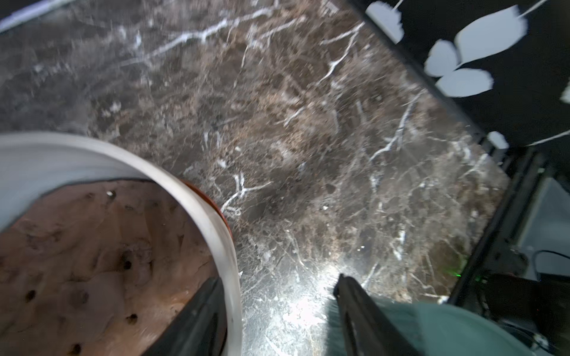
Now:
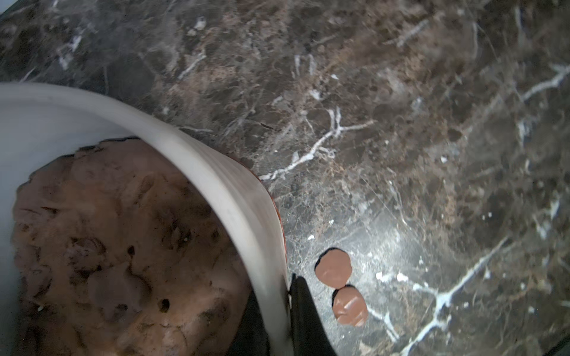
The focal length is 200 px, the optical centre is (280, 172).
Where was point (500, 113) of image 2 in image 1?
[358, 171]
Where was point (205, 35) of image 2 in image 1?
[120, 116]
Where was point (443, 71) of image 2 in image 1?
[317, 142]
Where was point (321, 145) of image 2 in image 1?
[229, 205]
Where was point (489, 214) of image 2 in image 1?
[362, 247]
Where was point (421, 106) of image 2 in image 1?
[305, 168]
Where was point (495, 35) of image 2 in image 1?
[347, 118]
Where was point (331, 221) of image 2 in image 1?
[240, 272]
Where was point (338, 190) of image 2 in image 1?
[245, 243]
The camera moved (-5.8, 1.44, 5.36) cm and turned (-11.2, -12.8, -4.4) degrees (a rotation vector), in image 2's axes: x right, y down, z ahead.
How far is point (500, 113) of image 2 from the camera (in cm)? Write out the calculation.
Match in image 1: (358, 171)
Lens distortion: small
Without the rotation = (358, 171) rotated by (11.2, 12.8, 4.4) degrees = (419, 137)
Shift in x = 419 - 500 = -81 px
Pixels from centre = 419 - 280 = 139 px
Depth = (focal length · move right - pixels from centre · move ahead) / shift = (200 · (-5.8) - 139 · 5.36) / (-81) = (-1160 - 745.04) / (-81) = -1905.04 / (-81) = 23.5 cm
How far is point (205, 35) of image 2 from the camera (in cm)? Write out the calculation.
Match in image 1: (120, 116)
Lens distortion: small, but non-square pixels can throw off triangulation
Depth by eye ≈ 24.9 cm
